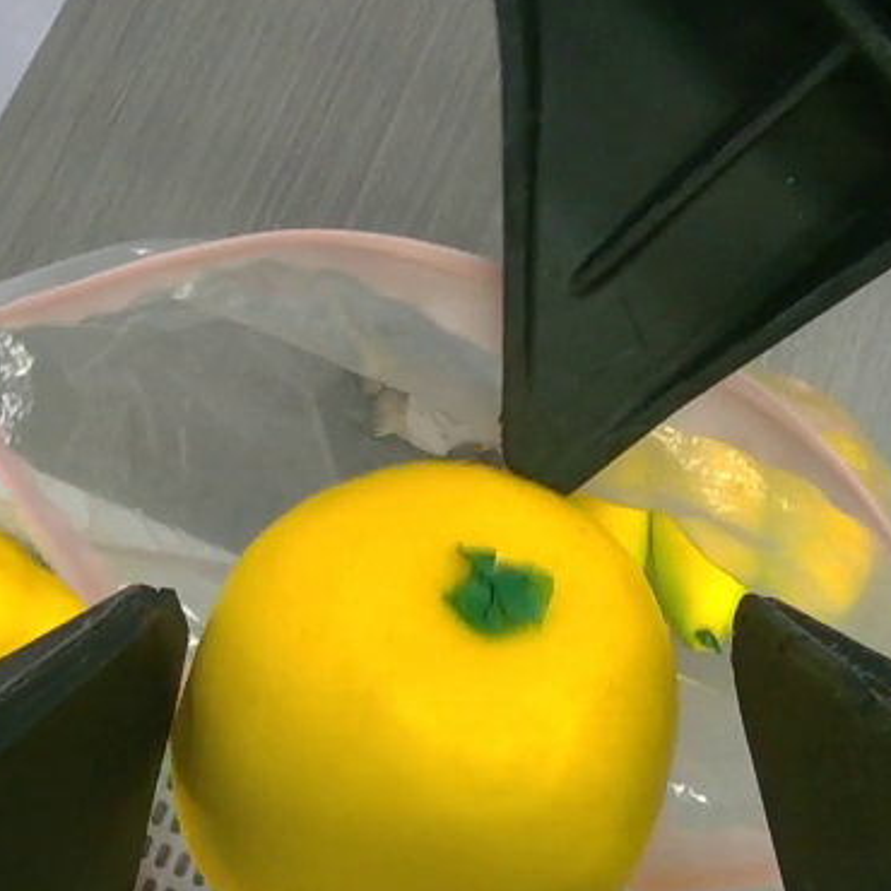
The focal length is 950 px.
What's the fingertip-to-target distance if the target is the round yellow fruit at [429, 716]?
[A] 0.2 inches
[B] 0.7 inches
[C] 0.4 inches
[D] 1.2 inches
D

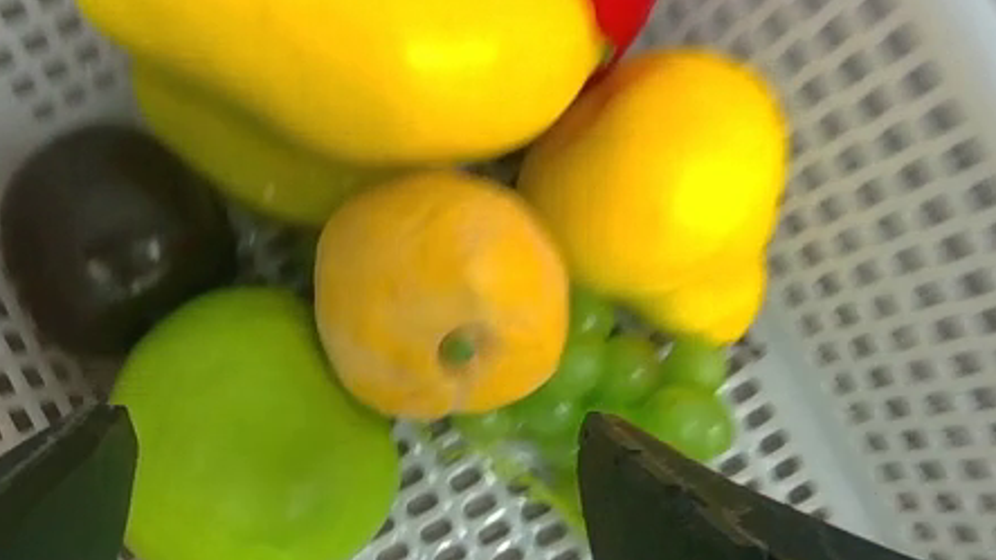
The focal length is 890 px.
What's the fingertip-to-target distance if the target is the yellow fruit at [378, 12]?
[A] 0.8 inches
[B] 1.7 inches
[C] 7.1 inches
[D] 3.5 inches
D

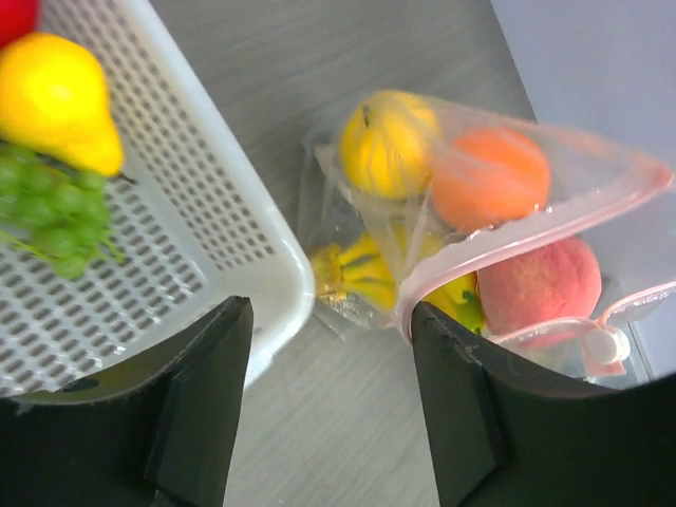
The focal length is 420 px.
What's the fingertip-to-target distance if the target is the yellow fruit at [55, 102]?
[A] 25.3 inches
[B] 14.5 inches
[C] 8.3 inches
C

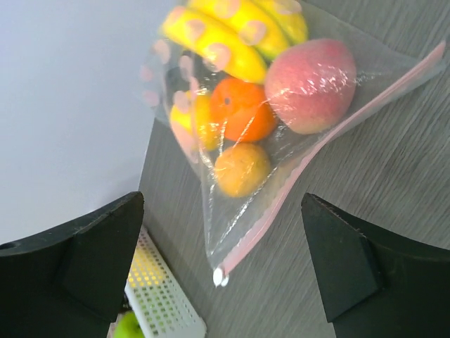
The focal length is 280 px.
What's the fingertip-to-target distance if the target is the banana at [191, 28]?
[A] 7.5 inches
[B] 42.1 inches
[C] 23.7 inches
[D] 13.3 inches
A

